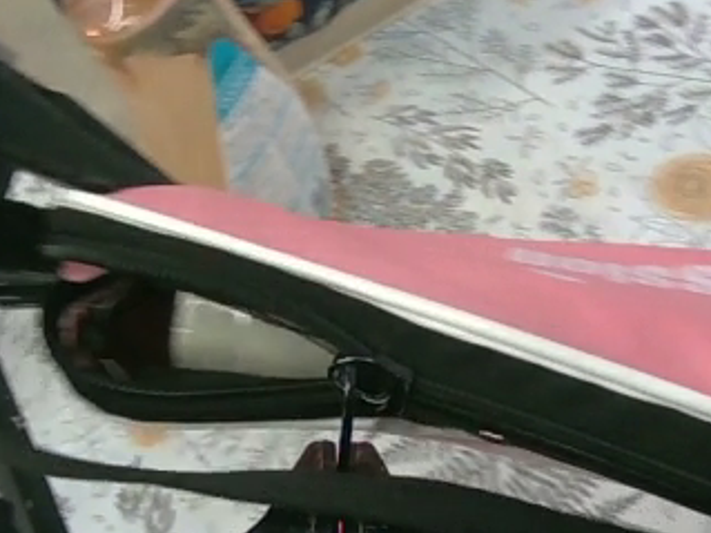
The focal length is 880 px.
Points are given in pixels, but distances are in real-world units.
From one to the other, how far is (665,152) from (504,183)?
78 millimetres

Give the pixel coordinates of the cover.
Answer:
(694, 313)

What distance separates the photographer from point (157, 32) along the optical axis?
34.9 centimetres

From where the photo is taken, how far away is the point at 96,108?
1.657 ft

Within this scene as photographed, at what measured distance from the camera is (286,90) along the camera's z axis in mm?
418

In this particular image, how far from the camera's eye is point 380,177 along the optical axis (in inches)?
18.93

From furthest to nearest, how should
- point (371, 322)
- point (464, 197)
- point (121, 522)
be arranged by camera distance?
point (464, 197) → point (121, 522) → point (371, 322)

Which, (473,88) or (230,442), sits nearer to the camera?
(230,442)

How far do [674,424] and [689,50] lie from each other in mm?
386

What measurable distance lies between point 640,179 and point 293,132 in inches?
6.59

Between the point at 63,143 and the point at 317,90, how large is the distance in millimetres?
362

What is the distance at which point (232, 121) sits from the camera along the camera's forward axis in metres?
0.39

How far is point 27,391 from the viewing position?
18.61 inches

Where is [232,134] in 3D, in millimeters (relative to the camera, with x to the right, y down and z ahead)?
(-54, -57, 388)

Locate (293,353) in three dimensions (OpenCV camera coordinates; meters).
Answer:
(-0.010, 0.015, 0.146)

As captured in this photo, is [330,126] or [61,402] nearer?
[61,402]

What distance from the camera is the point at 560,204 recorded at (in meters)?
0.43

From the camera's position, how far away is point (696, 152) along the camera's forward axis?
423 millimetres
